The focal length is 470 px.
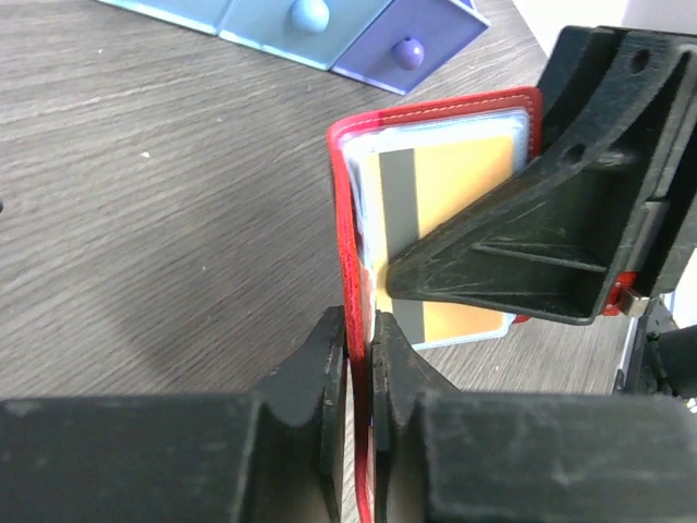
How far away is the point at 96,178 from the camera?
0.592ft

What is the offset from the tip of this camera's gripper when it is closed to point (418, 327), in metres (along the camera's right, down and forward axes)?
(0.025, 0.007, 0.036)

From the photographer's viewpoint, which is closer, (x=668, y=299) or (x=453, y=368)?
(x=453, y=368)

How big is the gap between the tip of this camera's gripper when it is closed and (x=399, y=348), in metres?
0.044

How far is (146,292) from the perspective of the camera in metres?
0.176

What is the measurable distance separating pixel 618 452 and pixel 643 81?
0.137m

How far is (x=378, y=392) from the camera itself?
83 millimetres

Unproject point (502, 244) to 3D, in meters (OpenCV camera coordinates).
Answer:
(0.054, -0.006, 0.163)

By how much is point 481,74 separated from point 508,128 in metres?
0.331

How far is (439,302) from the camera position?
173 mm

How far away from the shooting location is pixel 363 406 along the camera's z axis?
111 millimetres

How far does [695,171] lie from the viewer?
0.145 m

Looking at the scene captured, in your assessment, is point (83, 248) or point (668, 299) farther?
point (668, 299)

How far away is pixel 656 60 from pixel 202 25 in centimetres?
20.3

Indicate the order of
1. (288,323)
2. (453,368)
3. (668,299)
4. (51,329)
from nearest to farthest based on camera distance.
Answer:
1. (51,329)
2. (288,323)
3. (453,368)
4. (668,299)

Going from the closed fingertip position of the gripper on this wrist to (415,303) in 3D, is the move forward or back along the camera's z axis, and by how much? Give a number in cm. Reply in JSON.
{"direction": "forward", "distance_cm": 2.9}

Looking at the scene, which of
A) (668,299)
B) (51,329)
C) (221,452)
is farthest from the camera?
(668,299)

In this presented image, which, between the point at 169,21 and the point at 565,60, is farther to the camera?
the point at 169,21

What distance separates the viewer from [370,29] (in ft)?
0.884

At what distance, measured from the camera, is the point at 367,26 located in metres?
0.266

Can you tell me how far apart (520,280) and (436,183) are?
49 millimetres

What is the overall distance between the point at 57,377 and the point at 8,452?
0.450 feet

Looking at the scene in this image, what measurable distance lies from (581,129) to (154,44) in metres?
0.190

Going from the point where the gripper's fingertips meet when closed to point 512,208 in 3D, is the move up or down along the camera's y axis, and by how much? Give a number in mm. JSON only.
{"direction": "up", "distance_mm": 36}

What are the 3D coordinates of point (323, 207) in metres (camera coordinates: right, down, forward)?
(-0.013, -0.028, 0.250)

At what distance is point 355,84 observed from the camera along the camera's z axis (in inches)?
12.17

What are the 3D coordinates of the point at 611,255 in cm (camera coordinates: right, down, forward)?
(8.9, -0.2, 15.5)
